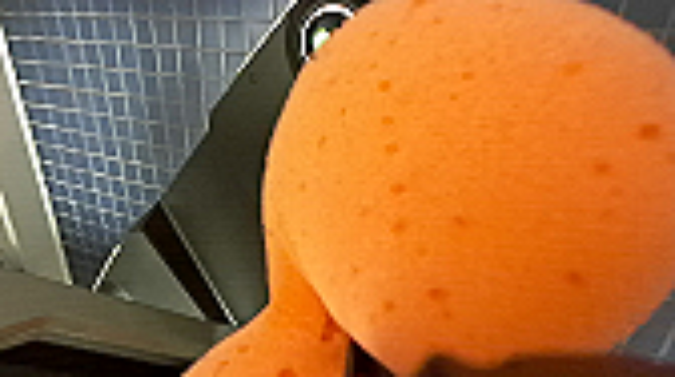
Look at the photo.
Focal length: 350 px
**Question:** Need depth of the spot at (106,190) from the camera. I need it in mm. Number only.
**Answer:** 897

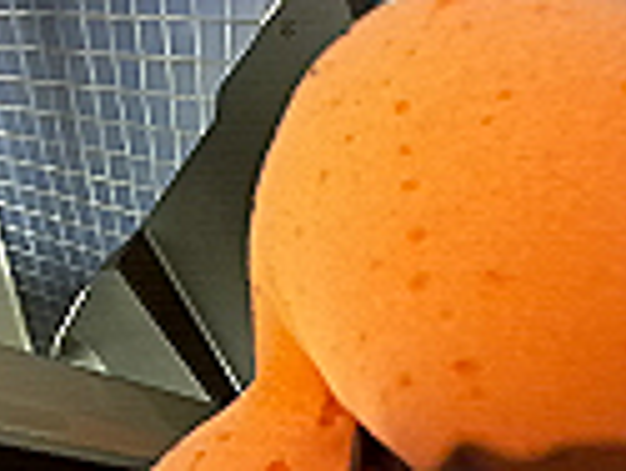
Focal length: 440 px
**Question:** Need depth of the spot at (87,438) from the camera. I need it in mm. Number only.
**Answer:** 211

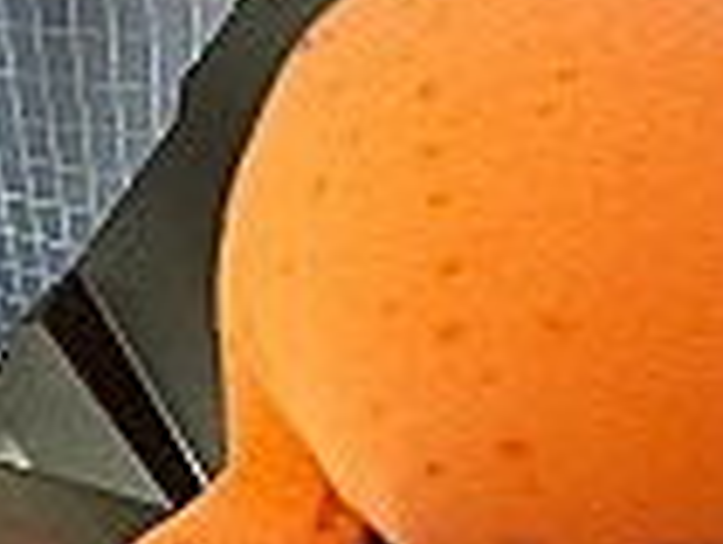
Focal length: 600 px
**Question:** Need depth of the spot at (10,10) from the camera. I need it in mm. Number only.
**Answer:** 653

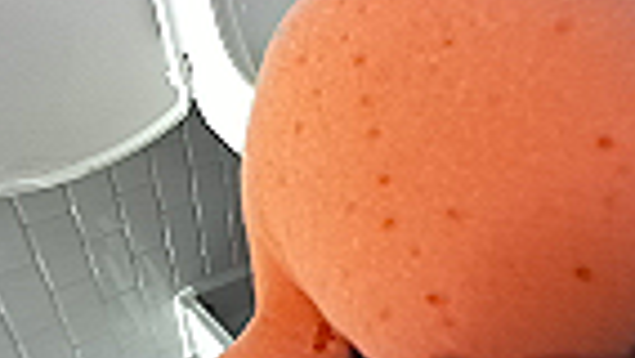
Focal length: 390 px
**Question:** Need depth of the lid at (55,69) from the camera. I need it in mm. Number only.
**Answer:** 421

